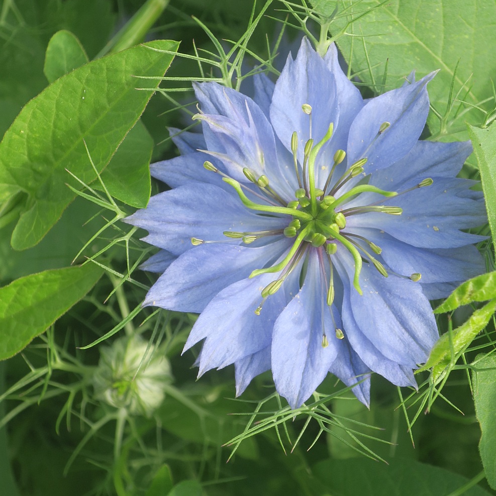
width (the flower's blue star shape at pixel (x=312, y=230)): 4.1 centimetres
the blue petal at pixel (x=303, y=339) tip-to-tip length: 1.9 centimetres
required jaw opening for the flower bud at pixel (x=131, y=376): 1.0 centimetres
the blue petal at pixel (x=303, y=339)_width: 0.8 centimetres
